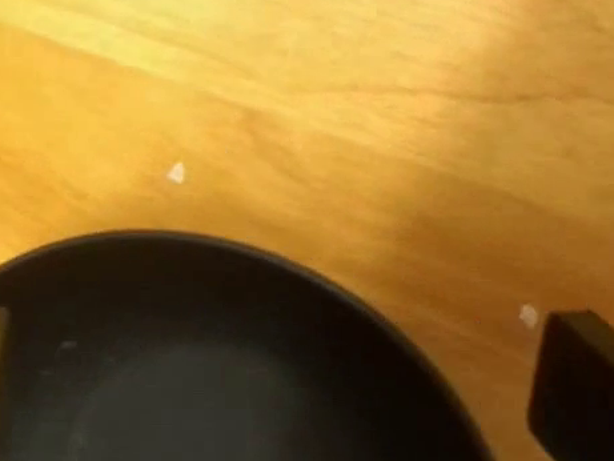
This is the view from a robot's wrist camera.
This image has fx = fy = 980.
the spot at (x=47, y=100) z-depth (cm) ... 29.5
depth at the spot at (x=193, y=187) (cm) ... 29.2
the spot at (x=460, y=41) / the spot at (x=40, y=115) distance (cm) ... 12.3
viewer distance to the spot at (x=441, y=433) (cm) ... 24.7
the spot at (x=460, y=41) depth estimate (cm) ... 27.7
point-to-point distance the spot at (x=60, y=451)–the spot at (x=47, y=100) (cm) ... 11.0
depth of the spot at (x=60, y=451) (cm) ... 29.8
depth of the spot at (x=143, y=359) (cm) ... 29.5
